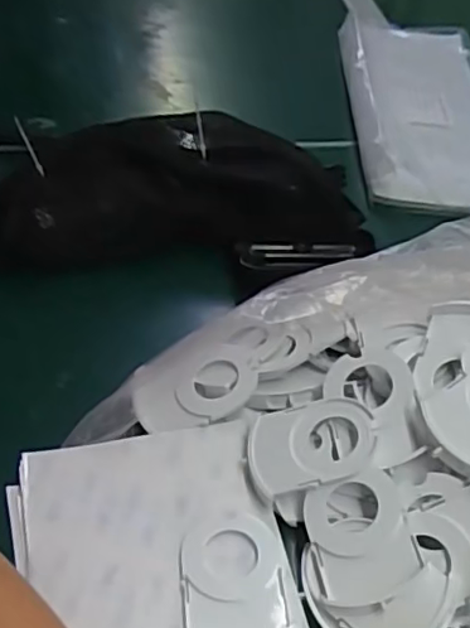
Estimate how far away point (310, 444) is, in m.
0.423
